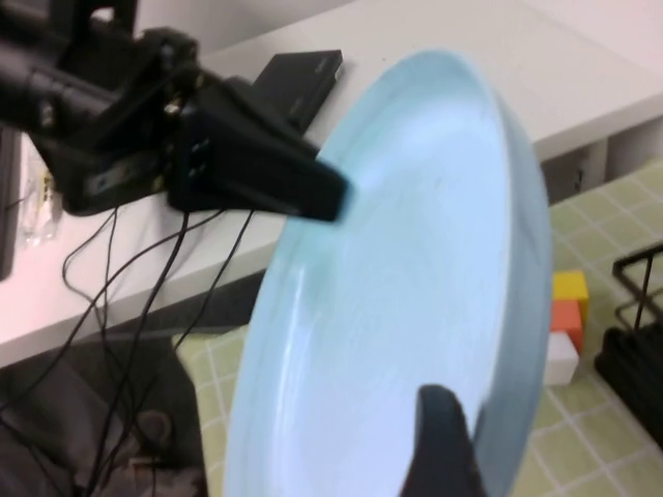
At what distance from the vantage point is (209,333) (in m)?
0.70

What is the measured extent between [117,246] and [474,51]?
57.5cm

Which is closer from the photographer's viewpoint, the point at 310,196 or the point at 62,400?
the point at 310,196

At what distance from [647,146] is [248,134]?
2.342ft

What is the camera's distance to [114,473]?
1.22 metres

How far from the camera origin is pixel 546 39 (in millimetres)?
900

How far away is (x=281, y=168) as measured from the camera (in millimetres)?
253

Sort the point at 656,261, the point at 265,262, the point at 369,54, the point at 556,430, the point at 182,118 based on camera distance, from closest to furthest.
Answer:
the point at 182,118 → the point at 556,430 → the point at 656,261 → the point at 265,262 → the point at 369,54

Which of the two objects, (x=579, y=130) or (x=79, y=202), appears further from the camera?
(x=579, y=130)

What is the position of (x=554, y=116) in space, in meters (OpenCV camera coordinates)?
(0.275, -0.179, 0.775)

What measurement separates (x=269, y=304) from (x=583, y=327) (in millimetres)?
369

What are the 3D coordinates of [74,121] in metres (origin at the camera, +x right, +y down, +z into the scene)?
(-0.098, -0.054, 0.243)

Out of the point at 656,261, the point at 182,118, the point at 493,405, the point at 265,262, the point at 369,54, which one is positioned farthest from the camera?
the point at 369,54

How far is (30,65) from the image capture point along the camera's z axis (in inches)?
9.83

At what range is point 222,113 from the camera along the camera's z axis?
25.0cm

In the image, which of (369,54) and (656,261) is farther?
(369,54)

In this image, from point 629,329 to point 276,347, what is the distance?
1.250ft

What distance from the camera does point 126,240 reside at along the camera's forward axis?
75.7cm

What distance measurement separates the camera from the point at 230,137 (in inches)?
9.72

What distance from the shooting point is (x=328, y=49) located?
104.5cm

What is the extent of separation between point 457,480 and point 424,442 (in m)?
0.01

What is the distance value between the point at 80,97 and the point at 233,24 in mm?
1080

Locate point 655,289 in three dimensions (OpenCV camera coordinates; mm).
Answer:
(300, 25, 585)
